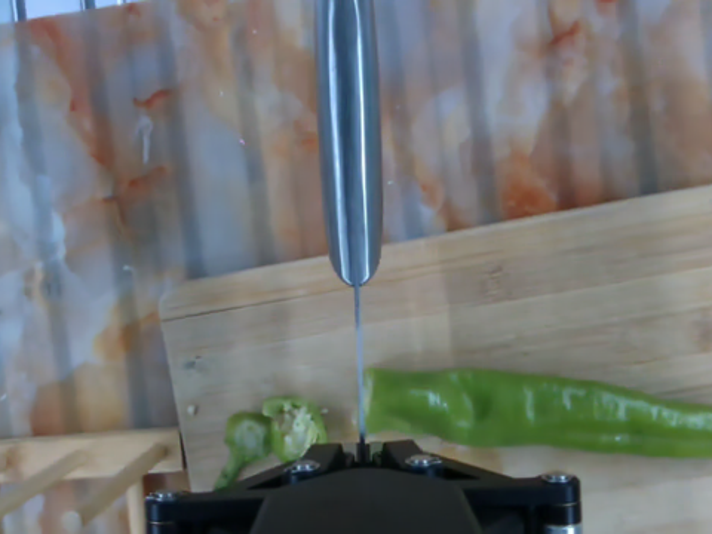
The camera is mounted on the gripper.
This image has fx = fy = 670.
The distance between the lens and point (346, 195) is 16 centimetres.
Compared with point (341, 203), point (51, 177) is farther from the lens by 21 centimetres.
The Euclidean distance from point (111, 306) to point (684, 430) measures 30 centimetres.
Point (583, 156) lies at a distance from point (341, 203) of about 22 centimetres.
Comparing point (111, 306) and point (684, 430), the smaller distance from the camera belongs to point (684, 430).
